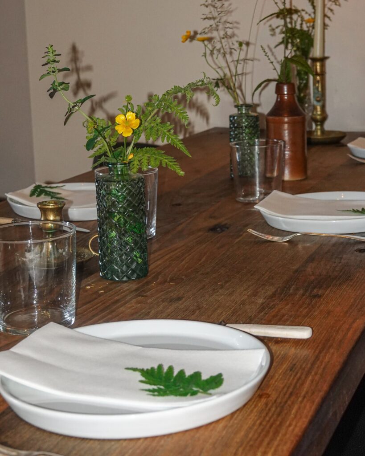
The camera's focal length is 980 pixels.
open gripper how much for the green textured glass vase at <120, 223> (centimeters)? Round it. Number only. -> 7
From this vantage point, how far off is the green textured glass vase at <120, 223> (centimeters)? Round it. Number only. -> 148
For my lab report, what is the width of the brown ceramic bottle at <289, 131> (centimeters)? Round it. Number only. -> 9
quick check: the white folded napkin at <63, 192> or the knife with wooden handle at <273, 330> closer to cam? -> knife with wooden handle
